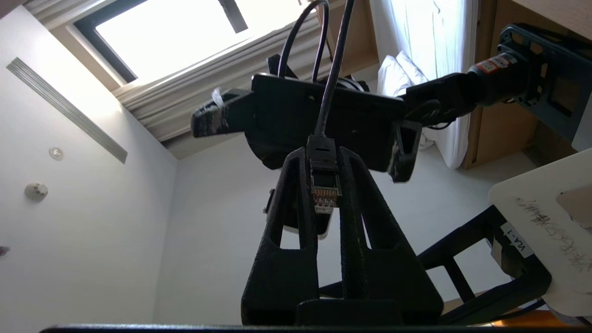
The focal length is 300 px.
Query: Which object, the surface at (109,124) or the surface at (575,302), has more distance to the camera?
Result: The surface at (109,124)
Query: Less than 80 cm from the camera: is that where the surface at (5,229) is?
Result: No
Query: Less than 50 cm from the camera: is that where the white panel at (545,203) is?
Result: Yes
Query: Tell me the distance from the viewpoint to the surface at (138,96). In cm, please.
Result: About 360 cm
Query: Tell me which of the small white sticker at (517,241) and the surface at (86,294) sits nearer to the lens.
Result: The small white sticker at (517,241)
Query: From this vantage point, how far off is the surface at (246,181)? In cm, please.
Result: About 288 cm
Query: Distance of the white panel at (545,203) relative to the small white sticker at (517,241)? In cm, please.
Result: About 6 cm
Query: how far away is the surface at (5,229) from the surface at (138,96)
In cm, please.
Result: About 202 cm
